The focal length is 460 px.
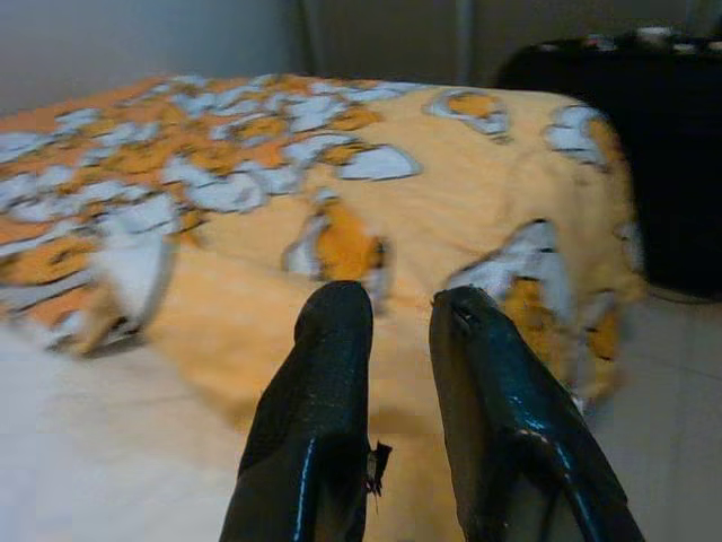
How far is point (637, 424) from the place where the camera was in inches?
36.31

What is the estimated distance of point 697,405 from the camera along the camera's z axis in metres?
0.943

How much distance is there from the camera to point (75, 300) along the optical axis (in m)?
0.474

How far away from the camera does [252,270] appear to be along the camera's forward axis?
1.189ft

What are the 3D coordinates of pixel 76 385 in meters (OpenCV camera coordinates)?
(-0.251, 0.099, 0.394)

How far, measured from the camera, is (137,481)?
323 mm

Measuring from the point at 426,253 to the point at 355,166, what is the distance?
23.4cm

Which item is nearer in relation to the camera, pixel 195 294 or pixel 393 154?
pixel 195 294

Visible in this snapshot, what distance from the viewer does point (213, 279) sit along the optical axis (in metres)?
0.351

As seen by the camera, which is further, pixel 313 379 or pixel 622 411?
pixel 622 411

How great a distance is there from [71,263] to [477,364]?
58.3 cm

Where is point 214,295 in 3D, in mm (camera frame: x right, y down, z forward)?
(-113, 18, 342)

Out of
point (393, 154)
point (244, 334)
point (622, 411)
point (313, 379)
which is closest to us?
point (313, 379)

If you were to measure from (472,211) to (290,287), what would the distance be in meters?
0.287

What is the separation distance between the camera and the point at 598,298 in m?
0.728

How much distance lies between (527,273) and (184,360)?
37.3 cm

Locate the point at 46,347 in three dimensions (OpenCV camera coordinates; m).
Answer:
(-0.304, 0.072, 0.433)

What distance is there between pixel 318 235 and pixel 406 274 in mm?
130

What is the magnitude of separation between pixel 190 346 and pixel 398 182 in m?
0.377

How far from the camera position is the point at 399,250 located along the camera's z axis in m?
0.485

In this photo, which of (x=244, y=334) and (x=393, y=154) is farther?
(x=393, y=154)

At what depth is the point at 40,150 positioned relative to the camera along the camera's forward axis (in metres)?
0.899

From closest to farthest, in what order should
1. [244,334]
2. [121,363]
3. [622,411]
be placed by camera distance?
[244,334] < [121,363] < [622,411]
